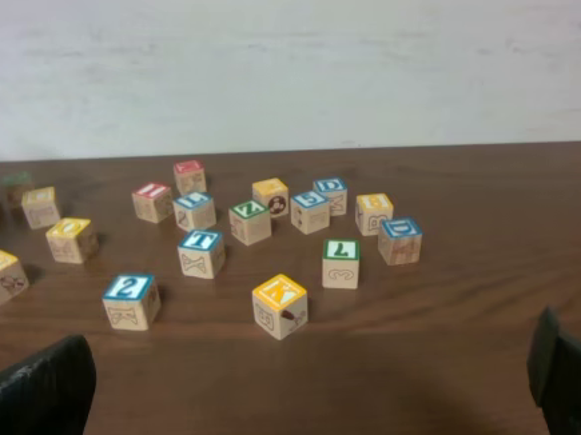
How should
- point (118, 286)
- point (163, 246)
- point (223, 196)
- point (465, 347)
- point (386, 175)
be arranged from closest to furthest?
point (465, 347) < point (118, 286) < point (163, 246) < point (223, 196) < point (386, 175)

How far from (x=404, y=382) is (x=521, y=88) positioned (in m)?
0.49

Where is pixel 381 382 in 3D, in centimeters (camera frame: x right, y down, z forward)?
(6.0, 11.0, 28.5)

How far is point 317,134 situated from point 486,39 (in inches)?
10.02

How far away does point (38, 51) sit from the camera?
0.55m

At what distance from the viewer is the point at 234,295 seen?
1.191 feet

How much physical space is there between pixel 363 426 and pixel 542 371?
0.19 metres

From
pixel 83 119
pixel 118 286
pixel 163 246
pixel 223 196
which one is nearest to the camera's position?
pixel 118 286

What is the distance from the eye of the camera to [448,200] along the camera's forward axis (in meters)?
0.49

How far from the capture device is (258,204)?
16.75 inches

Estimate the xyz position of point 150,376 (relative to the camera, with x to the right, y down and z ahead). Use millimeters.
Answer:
(-95, 108, 297)

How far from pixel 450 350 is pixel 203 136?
0.44 m

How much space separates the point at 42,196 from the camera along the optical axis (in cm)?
45.8

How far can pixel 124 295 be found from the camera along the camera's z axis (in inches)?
12.65

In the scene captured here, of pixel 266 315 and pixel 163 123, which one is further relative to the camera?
pixel 163 123

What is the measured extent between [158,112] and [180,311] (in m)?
0.34

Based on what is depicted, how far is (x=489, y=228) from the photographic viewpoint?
1.431ft

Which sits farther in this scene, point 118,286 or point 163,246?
point 163,246

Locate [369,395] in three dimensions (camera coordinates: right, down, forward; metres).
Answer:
(0.051, 0.115, 0.276)

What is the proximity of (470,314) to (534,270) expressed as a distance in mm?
92

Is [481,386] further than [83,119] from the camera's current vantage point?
No

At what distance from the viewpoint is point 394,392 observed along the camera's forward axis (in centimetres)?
27.7

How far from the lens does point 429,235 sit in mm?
430
